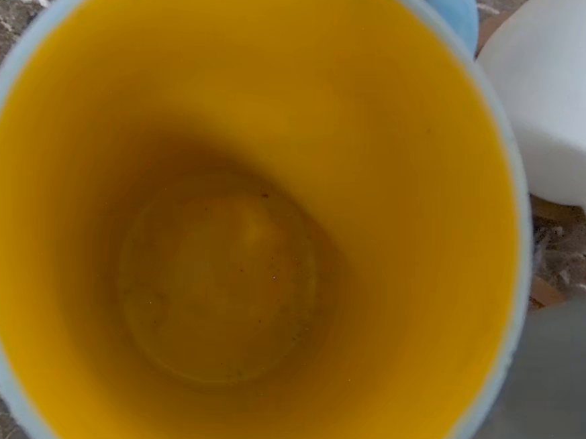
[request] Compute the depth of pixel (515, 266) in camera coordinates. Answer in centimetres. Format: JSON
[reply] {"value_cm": 6.5}
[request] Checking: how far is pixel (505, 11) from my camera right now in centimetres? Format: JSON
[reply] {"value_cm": 27.4}
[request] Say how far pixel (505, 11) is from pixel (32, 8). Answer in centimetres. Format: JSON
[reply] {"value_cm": 25.2}
